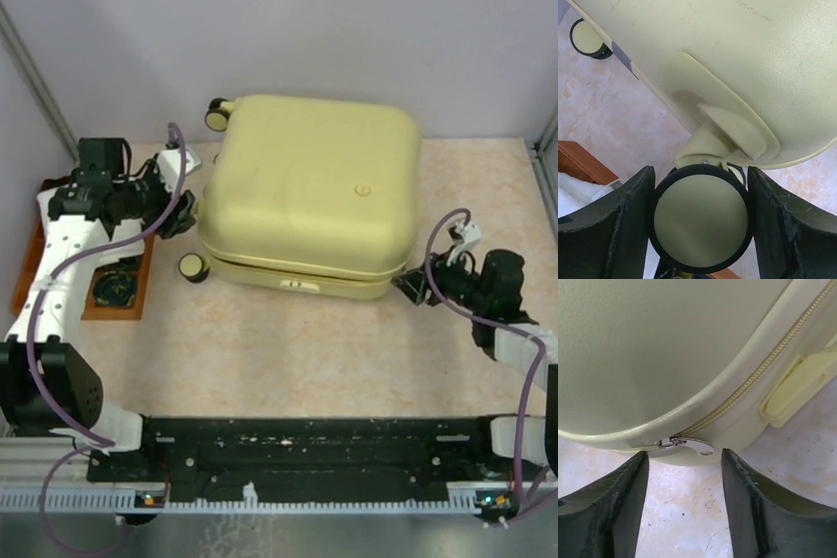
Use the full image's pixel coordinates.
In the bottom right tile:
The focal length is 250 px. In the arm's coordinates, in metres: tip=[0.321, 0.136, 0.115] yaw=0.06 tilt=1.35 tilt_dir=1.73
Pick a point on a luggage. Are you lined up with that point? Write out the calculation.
Luggage: at (619, 349)
Where the gripper would land if it went straight down: (684, 454)
Gap right in the image ≈ 0.008 m (measured parallel to the ground, though from here the point appears left of the landing spot)
Gap up in the image ≈ 0.019 m
Image right, in the arm's axes = (cos(yaw), sin(yaw)) = (cos(0.06), sin(0.06)) = (0.998, 0.060)
Image up, in the arm's axes = (-sin(yaw), cos(yaw)) = (-0.060, 0.998)
Move = gap right × image right + gap up × image up = 0.008 × (0.998, 0.060) + 0.019 × (-0.060, 0.998) = (0.007, 0.019) m
New position = tip + move = (0.321, 0.136) + (0.007, 0.019) = (0.328, 0.155) m
Length of the move = √(0.007² + 0.019²) = 0.02025 m
Lined up (within 0.02 m)? 0.02025 ≥ 0.02, so no
